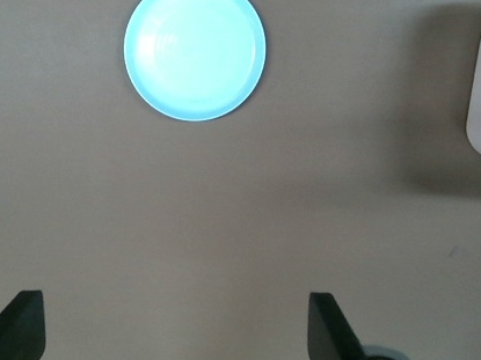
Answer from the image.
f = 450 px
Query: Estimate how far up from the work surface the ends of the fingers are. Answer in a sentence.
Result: The tool tip's height over the work surface is 0.465 meters.
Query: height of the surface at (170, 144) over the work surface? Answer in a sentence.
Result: Measured up from the work surface, the surface at (170, 144) is at 0.000 meters.
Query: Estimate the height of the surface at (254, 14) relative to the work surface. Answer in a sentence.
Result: Measured up from the work surface, the surface at (254, 14) is at 0.015 meters.
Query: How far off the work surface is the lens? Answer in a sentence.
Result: The camera is 0.616 meters above the work surface.
